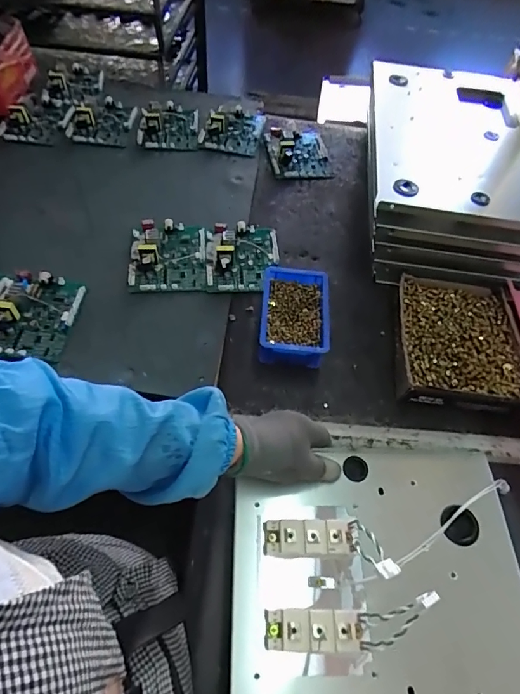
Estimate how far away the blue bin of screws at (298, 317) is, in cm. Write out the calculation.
Opposite edges: (294, 268), (294, 364)
Physical span: about 14.5 cm
Span in pixels = 364 - 268 = 96 px
Focal length: about 420 px
Depth = focal length * physical span / span in pixels = 420 * 14.5 / 96 = 63.4 cm
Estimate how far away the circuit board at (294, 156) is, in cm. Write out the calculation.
Opposite edges: (266, 152), (328, 152)
Physical span: about 13.0 cm
Span in pixels = 328 - 266 = 62 px
Depth = focal length * physical span / span in pixels = 420 * 13.0 / 62 = 88.1 cm
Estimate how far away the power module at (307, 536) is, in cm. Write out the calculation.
Opposite edges: (263, 538), (349, 538)
Physical span: about 8.9 cm
Span in pixels = 349 - 263 = 86 px
Depth = focal length * physical span / span in pixels = 420 * 8.9 / 86 = 43.5 cm
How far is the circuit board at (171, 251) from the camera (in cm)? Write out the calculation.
Opposite edges: (130, 255), (206, 255)
Physical span: about 12.7 cm
Span in pixels = 206 - 130 = 76 px
Depth = focal length * physical span / span in pixels = 420 * 12.7 / 76 = 70.2 cm
